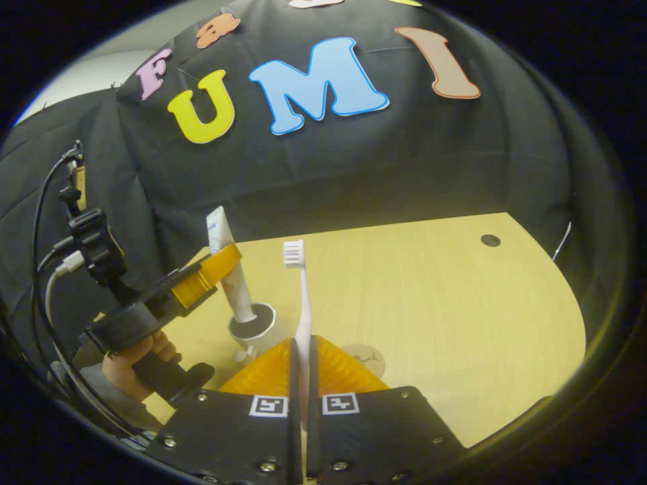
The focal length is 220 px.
From where this photo was taken, how far away is the point at (366, 223) in cm?
65.3 centimetres
Which has the larger depth value, the toothbrush at pixel (305, 325) or the point at (276, 120)?
the point at (276, 120)
The point at (190, 228) to the toothbrush at pixel (305, 325), how far in cm?
95.8 centimetres
what's the gap in depth from the point at (409, 355) to the tabletop at pixel (422, 296)
Measure in cm.
9.6 centimetres
